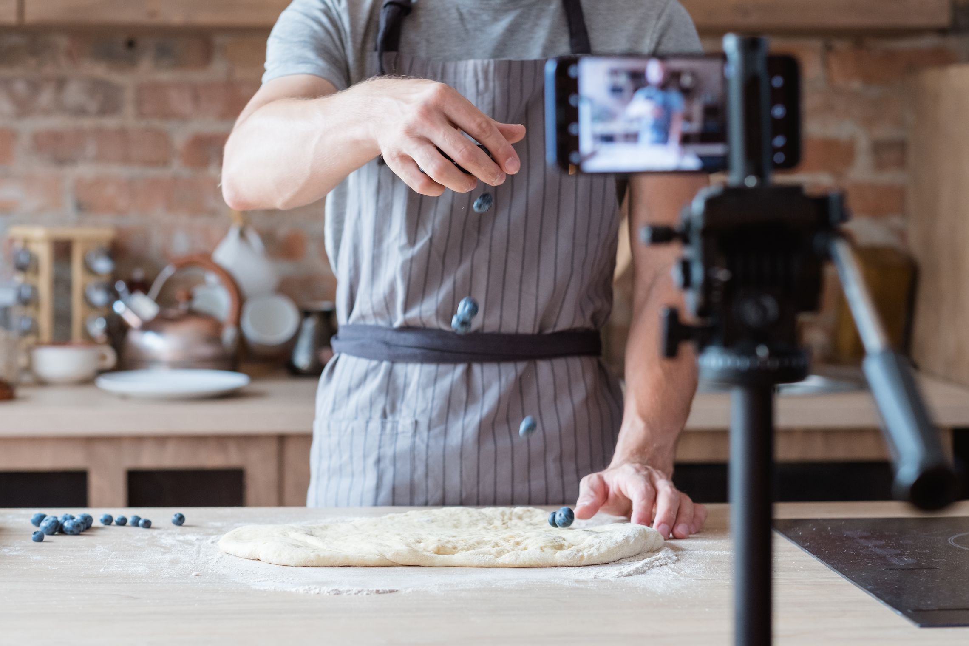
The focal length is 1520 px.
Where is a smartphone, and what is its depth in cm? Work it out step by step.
Position in the image: (656, 112)
Opposite edges: (545, 114), (800, 112)
Size in pixels = sqrt((800 - 545)^2 + (114 - 112)^2) = 255 px
Real size ≈ 17.8 cm
Depth = focal length * real size / size in pixels = 1520 * 17.8 / 255 = 106.1 cm
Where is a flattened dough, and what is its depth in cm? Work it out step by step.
Position in the image: (440, 542)
Opposite edges: (219, 542), (661, 537)
Size in pixels = sqrt((661 - 219)^2 + (542 - 537)^2) = 442 px
Real size ≈ 40.4 cm
Depth = focal length * real size / size in pixels = 1520 * 40.4 / 442 = 138.9 cm
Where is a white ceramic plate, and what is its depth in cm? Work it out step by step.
Position in the image: (171, 383)
Opposite edges: (94, 382), (247, 382)
Size in pixels = 247 - 94 = 153 px
Real size ≈ 22.6 cm
Depth = focal length * real size / size in pixels = 1520 * 22.6 / 153 = 224.5 cm
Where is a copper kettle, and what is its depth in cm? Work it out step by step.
Position in the image: (179, 325)
Opposite edges: (125, 335), (239, 317)
Size in pixels = sqrt((239 - 125)^2 + (335 - 317)^2) = 115 px
Real size ≈ 18.0 cm
Depth = focal length * real size / size in pixels = 1520 * 18.0 / 115 = 237.9 cm
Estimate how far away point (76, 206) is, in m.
2.588
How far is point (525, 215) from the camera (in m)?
1.719
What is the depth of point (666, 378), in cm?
166.4
